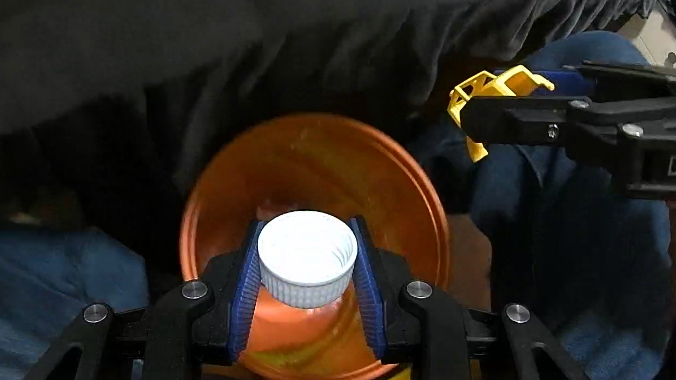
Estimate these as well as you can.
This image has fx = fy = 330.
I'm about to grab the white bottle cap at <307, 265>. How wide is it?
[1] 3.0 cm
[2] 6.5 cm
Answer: [1] 3.0 cm
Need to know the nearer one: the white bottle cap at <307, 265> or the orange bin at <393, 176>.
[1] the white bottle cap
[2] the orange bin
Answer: [1] the white bottle cap
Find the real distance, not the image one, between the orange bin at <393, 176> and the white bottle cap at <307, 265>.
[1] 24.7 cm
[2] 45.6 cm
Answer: [1] 24.7 cm
